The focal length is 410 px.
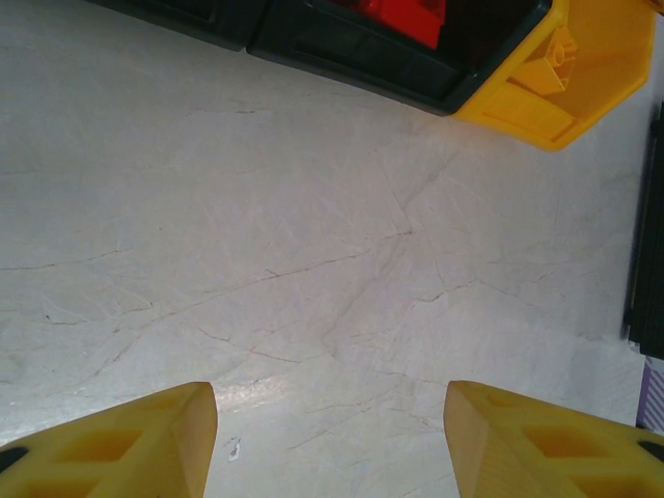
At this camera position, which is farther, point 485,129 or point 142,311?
point 485,129

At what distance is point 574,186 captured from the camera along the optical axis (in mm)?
375

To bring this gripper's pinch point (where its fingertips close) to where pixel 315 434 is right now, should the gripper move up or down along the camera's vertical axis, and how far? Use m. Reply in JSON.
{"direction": "down", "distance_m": 0.071}

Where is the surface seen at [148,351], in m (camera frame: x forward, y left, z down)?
(0.175, 0.077, 0.044)

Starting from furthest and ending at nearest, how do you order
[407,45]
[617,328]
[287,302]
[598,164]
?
[617,328]
[598,164]
[287,302]
[407,45]

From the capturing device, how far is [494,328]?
32.6 centimetres

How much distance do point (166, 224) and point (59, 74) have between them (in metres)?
0.066

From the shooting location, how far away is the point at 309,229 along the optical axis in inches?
8.47

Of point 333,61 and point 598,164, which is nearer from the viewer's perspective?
point 333,61

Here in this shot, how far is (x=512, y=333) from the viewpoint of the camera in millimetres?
343

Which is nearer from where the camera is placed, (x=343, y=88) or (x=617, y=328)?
(x=343, y=88)

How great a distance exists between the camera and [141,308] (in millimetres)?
172

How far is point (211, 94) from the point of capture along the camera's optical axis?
17.8 centimetres

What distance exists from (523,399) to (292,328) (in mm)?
149

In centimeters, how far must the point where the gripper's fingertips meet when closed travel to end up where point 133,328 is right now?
11.3

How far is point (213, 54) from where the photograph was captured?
0.577 ft

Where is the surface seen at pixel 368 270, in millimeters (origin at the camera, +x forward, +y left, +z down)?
(242, -25, 12)

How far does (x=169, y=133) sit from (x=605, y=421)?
171 millimetres

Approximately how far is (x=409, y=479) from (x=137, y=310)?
0.228 metres

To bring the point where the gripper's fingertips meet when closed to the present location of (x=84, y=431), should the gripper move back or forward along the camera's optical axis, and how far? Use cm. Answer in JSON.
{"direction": "back", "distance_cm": 2.4}

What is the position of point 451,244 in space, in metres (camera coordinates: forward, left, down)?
(0.283, -0.088, -0.004)

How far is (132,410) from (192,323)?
0.113 meters

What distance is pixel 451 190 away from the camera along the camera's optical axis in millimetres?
277

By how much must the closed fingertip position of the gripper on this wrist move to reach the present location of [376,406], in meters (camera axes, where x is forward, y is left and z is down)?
(0.167, -0.031, 0.065)

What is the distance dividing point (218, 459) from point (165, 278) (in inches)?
3.77

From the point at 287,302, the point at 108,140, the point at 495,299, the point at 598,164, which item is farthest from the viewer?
the point at 598,164

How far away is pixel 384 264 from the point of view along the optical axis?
0.249 meters
